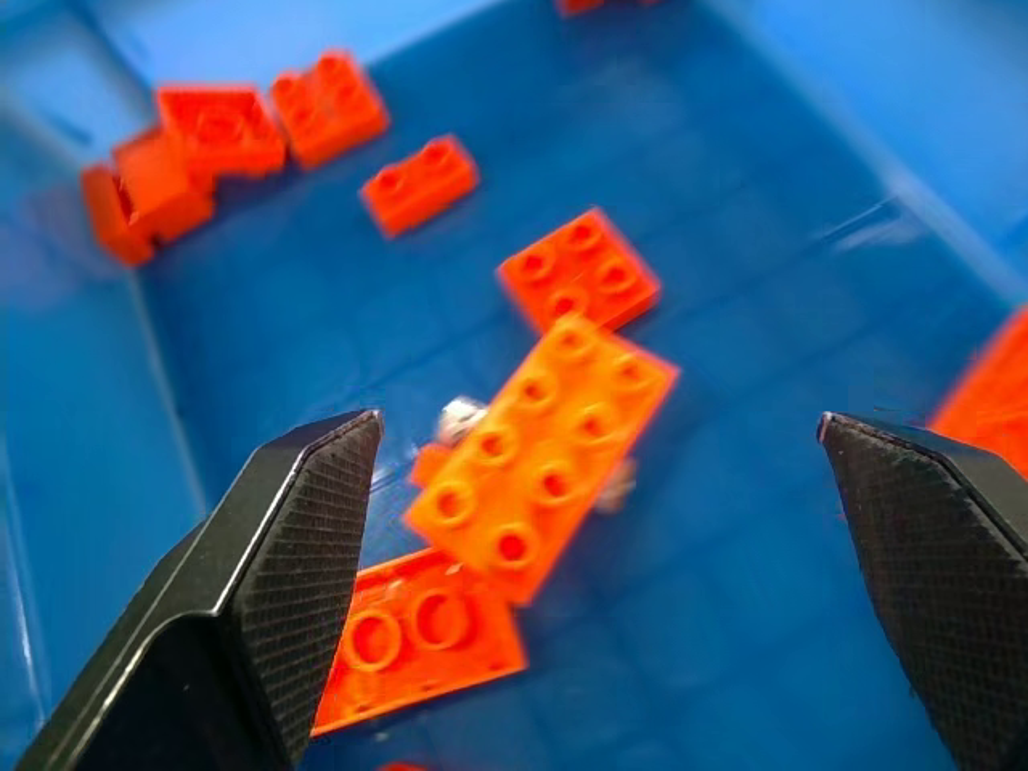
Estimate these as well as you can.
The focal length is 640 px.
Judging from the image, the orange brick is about 6.4 cm long.
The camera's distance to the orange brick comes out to 14.5 cm.
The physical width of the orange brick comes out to 3.1 cm.
